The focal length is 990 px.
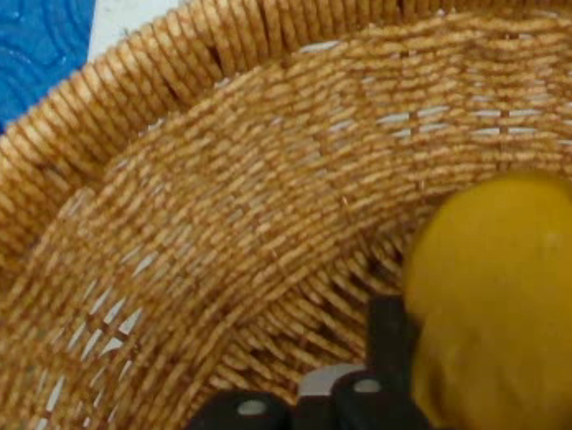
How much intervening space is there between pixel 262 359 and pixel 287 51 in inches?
3.24

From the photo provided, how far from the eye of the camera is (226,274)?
0.810ft

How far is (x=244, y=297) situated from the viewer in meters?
0.249

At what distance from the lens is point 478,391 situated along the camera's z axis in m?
0.172

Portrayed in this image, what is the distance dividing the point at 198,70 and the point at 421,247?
5.9 cm

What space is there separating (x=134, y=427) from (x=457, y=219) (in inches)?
4.11

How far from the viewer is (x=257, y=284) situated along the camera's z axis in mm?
248

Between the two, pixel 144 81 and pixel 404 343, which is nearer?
pixel 404 343

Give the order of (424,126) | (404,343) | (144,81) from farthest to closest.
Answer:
(424,126), (144,81), (404,343)

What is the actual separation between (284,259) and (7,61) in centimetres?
18.3

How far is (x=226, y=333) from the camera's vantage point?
0.250 m

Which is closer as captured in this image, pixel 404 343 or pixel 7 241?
pixel 404 343

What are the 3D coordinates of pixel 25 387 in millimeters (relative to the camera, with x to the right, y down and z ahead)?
(-58, 39, 230)

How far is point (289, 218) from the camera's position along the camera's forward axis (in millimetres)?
246

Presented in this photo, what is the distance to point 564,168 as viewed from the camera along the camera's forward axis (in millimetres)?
238

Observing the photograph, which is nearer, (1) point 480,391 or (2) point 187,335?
(1) point 480,391

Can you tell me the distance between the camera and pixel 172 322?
0.246m

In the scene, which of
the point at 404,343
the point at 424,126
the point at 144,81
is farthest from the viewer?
the point at 424,126

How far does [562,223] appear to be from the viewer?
0.598ft

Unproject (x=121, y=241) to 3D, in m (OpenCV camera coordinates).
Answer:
(-0.037, 0.006, 0.231)

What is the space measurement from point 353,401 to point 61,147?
92 mm

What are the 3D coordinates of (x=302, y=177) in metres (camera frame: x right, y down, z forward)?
(0.004, -0.009, 0.243)
